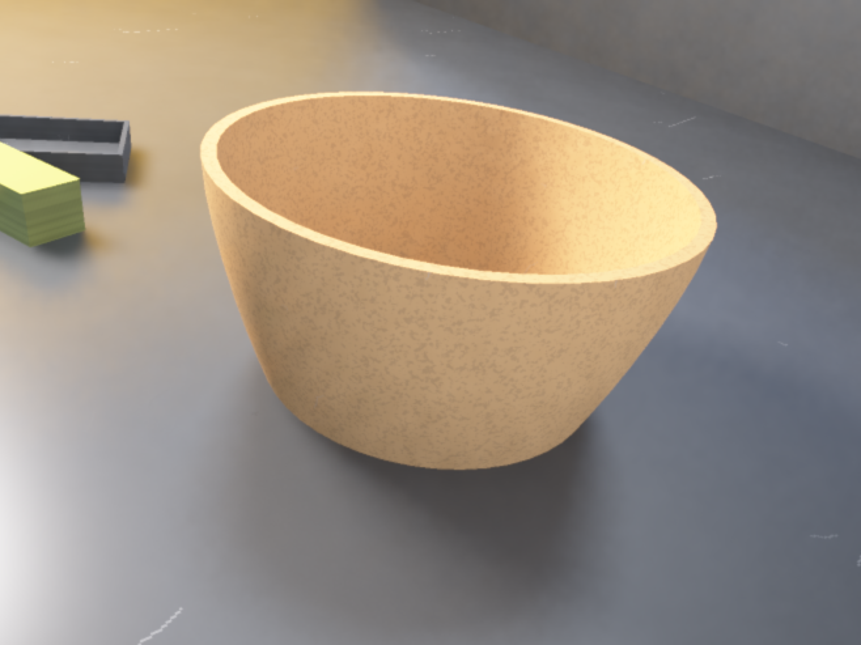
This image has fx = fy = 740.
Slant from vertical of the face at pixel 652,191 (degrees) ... 6 deg
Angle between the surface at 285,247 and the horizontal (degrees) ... 84 deg
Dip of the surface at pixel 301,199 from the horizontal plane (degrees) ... 75 deg
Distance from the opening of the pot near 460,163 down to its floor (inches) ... 2.9 in
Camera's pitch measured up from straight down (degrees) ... 60 deg
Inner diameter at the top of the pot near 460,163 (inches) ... 6.0 in
